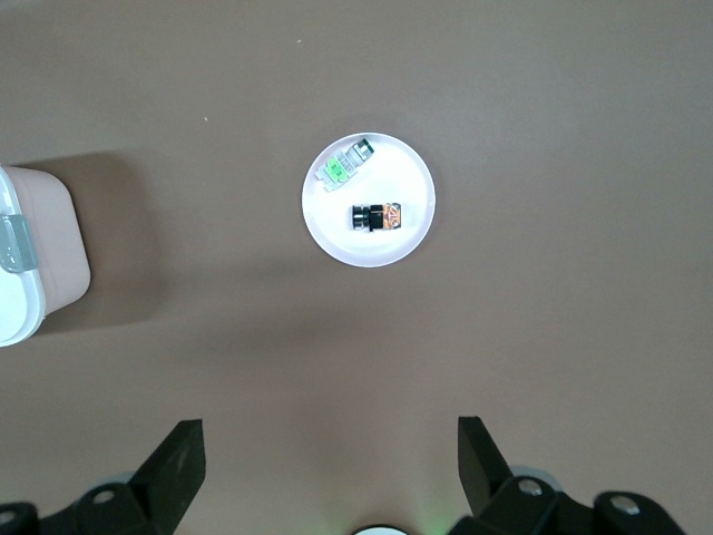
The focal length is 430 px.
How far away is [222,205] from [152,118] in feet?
0.509

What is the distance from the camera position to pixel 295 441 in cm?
68.9

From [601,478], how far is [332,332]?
0.483 meters

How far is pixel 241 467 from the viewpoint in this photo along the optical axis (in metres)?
0.703

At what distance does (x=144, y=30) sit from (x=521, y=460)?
0.842 meters

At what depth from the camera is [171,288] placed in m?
0.652

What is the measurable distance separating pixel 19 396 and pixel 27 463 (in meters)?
0.121

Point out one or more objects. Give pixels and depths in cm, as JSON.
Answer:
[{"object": "pink plate", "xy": [368, 249], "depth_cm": 62.2}]

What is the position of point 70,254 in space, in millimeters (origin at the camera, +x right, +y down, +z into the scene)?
(-405, -20, 600)

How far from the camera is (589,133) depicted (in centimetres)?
58.1

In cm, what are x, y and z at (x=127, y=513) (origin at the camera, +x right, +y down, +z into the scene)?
(-5.2, 5.5, 9.7)

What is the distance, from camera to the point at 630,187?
59.1 centimetres

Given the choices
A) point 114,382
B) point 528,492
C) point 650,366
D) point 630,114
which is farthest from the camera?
point 114,382

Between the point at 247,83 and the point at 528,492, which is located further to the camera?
the point at 247,83

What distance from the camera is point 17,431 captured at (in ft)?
2.335

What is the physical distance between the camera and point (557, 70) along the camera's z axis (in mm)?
569

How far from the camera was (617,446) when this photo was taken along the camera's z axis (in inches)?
26.06

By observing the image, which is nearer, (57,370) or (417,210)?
(417,210)
